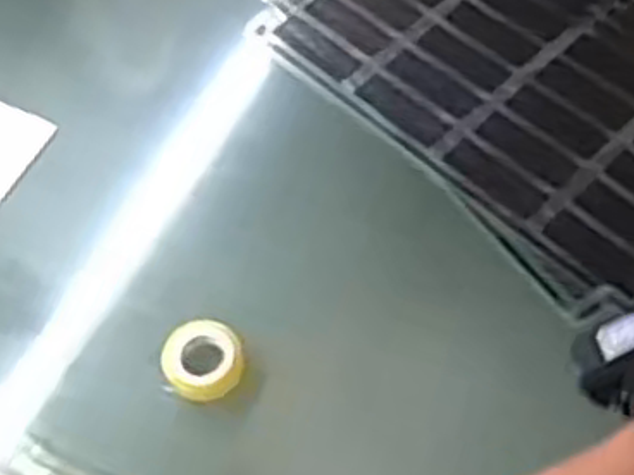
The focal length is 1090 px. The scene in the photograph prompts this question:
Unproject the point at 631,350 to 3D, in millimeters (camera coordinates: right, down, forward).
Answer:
(126, 45, 441)

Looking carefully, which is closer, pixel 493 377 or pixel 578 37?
pixel 493 377

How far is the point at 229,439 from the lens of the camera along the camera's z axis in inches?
23.89

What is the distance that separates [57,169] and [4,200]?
0.041 metres

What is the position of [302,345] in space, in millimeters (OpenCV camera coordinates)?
(-8, 61, 624)

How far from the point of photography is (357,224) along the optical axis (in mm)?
663

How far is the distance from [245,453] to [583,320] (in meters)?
0.204

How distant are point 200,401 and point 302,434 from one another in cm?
6.0

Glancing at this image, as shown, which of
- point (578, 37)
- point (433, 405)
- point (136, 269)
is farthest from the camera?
point (578, 37)

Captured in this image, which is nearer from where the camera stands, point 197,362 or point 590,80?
point 197,362

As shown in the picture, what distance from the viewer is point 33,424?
621mm

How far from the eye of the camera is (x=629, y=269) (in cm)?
64.3

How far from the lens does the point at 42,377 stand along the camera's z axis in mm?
638

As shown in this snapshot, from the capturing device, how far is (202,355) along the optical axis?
622 mm

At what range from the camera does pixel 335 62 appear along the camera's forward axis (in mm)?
742

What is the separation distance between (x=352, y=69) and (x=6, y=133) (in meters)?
0.235

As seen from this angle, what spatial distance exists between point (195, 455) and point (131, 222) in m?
0.162

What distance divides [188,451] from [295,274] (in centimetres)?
11.7

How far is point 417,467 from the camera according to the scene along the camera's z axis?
1.952 feet

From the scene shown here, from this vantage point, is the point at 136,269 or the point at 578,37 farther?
the point at 578,37

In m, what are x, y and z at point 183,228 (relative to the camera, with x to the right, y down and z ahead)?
(-0.083, -0.006, 0.679)

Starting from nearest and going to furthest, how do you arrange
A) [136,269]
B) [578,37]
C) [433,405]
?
[433,405], [136,269], [578,37]

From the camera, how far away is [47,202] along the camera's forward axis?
711 millimetres
